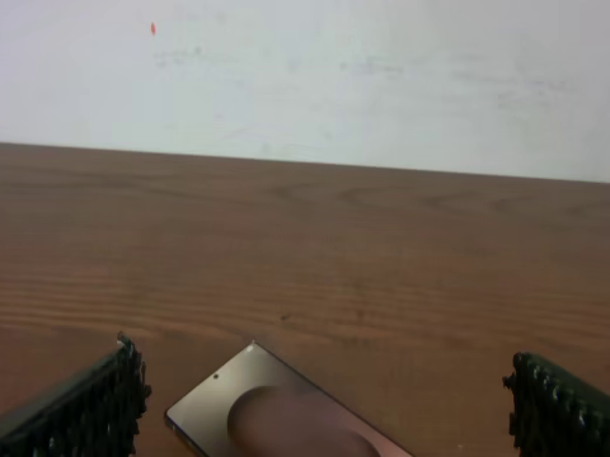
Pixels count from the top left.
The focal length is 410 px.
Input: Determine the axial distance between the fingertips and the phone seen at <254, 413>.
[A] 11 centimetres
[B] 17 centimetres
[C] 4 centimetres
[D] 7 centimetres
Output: A
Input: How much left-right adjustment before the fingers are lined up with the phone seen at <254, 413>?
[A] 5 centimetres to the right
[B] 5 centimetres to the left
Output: B
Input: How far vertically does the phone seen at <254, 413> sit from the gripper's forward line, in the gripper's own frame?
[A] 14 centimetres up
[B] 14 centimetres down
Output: B
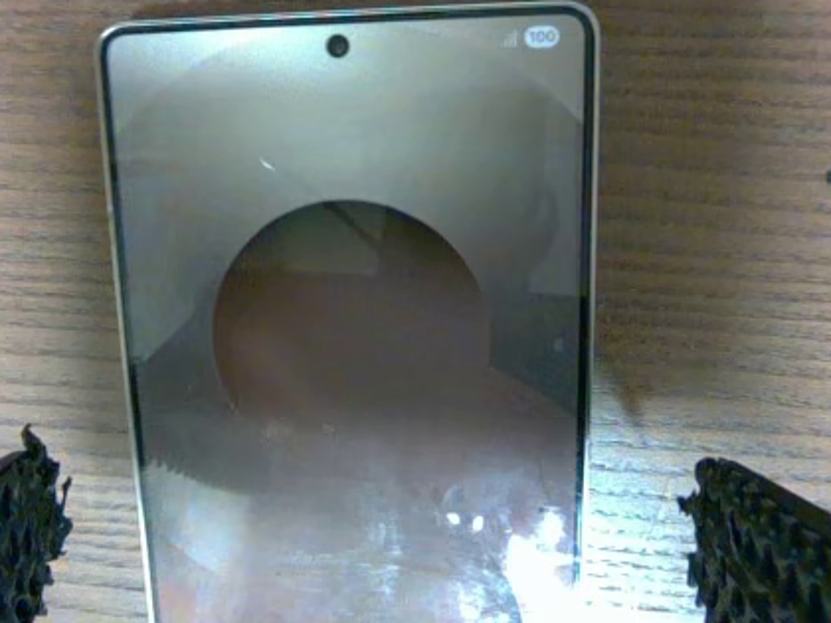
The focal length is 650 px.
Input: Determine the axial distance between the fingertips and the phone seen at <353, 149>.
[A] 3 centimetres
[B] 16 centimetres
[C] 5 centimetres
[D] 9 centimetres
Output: A
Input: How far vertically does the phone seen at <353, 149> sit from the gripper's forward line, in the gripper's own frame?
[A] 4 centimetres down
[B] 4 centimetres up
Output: B
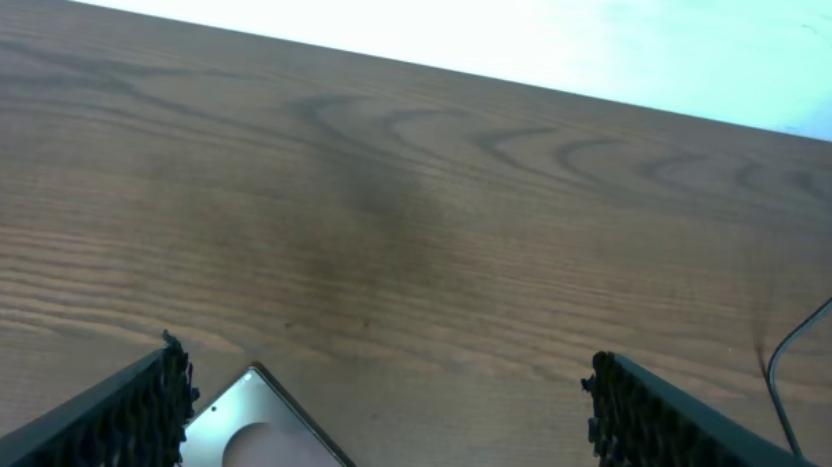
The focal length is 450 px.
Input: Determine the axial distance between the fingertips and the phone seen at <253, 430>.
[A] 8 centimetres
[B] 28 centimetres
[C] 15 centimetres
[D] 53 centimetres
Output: C
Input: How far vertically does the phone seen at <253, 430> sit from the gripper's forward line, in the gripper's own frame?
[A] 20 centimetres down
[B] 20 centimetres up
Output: A
